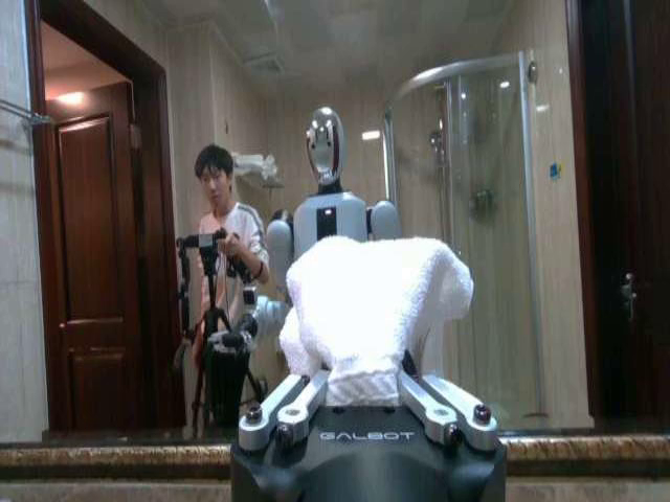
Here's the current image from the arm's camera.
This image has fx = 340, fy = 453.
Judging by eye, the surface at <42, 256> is 4 feet from the camera.
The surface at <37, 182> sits 4 feet from the camera.
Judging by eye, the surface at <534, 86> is 6 feet from the camera.
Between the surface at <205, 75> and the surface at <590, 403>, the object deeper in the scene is the surface at <205, 75>.
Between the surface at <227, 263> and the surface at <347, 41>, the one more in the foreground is the surface at <227, 263>.
